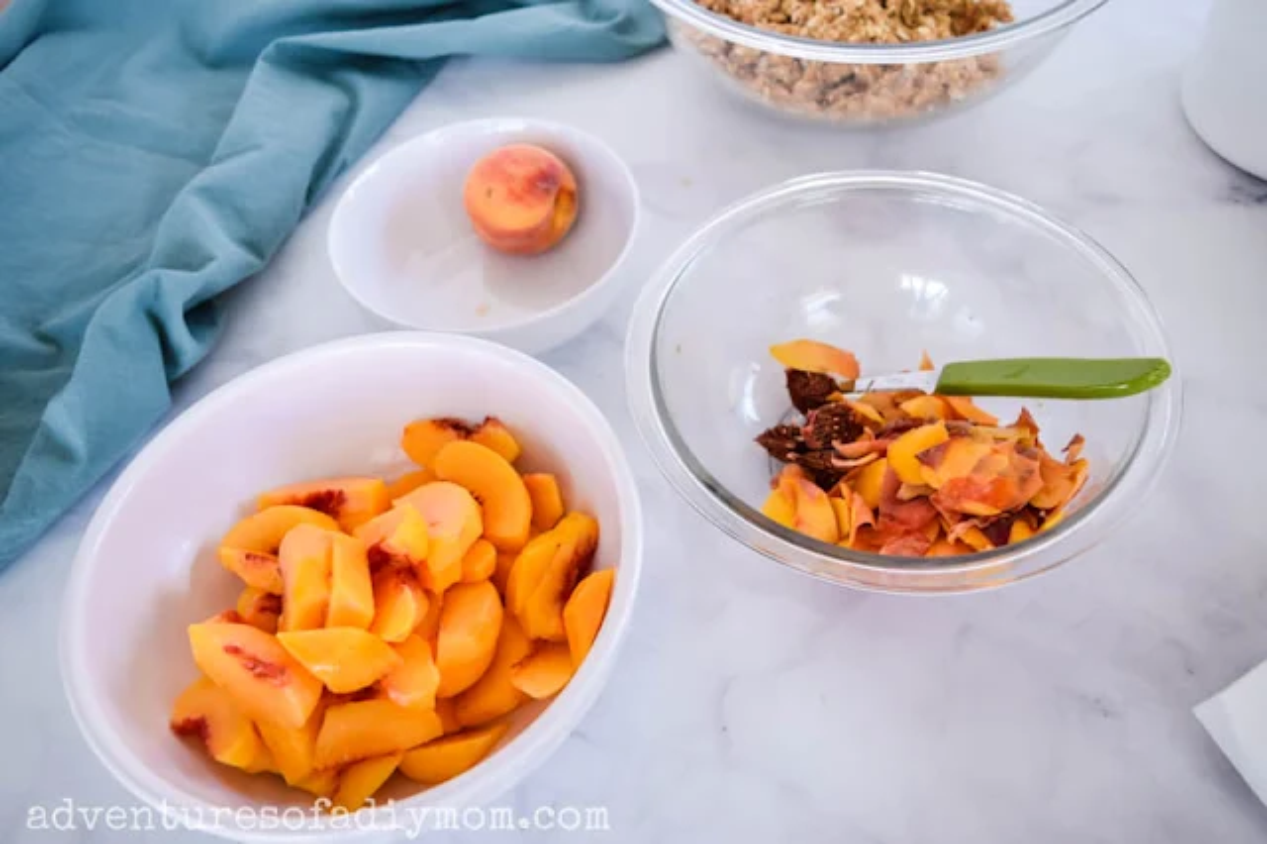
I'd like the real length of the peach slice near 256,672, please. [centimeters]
6.4 cm
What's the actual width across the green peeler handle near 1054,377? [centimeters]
1.8 cm
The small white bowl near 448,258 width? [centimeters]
17.8 cm
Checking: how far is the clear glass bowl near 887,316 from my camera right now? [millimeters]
832 mm
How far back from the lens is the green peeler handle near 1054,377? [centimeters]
72.0 cm
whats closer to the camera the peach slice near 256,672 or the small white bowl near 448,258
the peach slice
